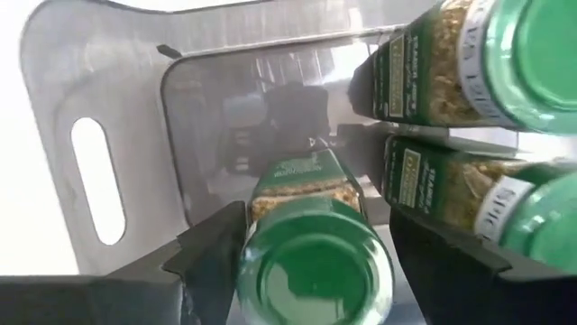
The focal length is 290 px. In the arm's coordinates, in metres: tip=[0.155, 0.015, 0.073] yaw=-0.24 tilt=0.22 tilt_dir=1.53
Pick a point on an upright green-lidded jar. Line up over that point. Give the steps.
Upright green-lidded jar: at (315, 270)
Spot straight below the gripper: (321, 213)
Error right in the image ≈ -0.003 m
Error up in the image ≈ -0.004 m
Image right, in the arm's axes = (cos(yaw), sin(yaw)) = (cos(-0.24), sin(-0.24)) = (0.971, -0.238)
Image up, in the arm's axes = (-sin(yaw), cos(yaw)) = (0.238, 0.971)
Move = error right × image right + error up × image up = -0.003 × (0.971, -0.238) + (-0.004) × (0.238, 0.971) = (-0.004, -0.003) m
Goal = tip + move = (0.155, 0.015) + (-0.004, -0.003) = (0.151, 0.012) m
Length of the move = √((-0.004)² + (-0.003)²) = 0.005 m
Lined up to begin with (within 0.02 m)? 0.005 < 0.02, so yes
